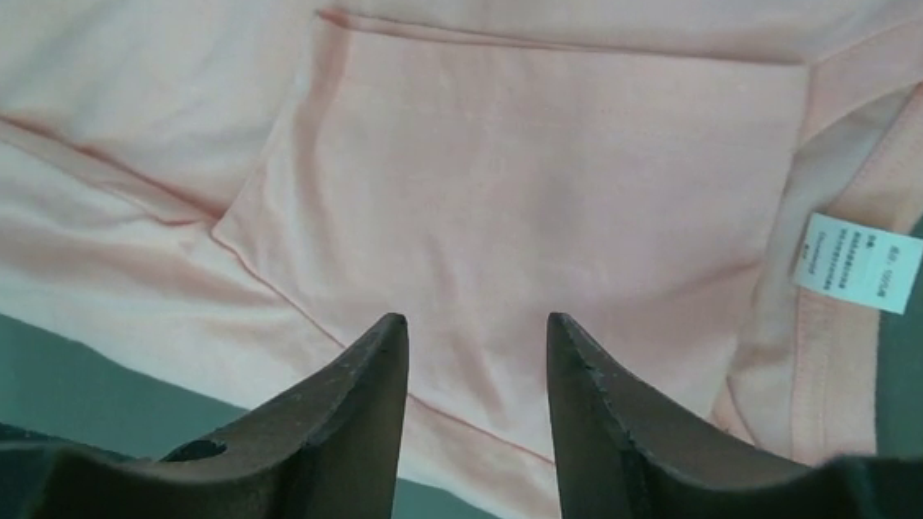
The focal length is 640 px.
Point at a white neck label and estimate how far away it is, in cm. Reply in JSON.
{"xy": [856, 262], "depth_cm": 20.1}
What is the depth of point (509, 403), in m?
0.245
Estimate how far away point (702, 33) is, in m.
0.211
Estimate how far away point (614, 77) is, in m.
0.219
